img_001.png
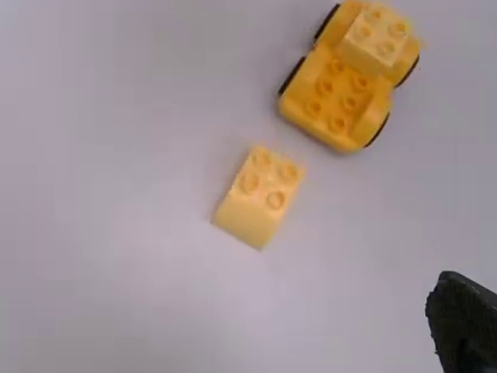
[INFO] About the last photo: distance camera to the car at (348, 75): 279 mm
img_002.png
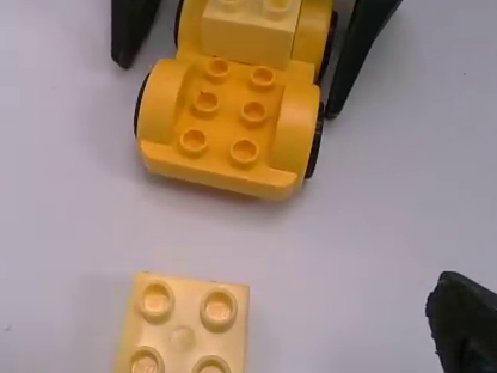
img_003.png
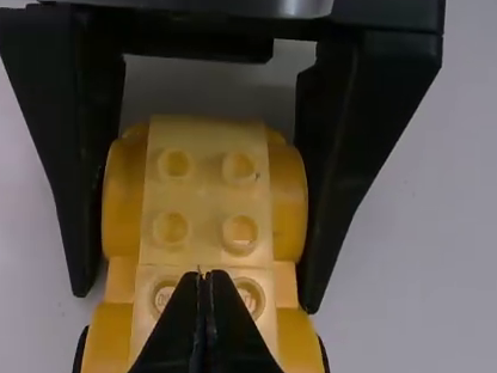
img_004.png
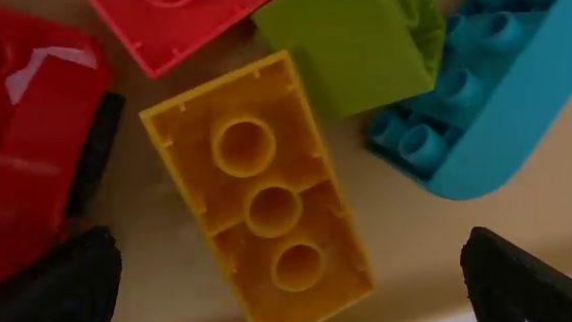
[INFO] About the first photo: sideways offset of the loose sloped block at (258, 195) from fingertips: right by 30 mm
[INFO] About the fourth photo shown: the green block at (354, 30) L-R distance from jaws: right by 14 mm
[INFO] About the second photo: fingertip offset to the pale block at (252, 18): right by 17 mm, up by 37 mm and forward by 90 mm
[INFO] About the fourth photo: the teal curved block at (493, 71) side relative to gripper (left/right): right
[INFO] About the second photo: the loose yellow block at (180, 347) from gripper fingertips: 29 mm
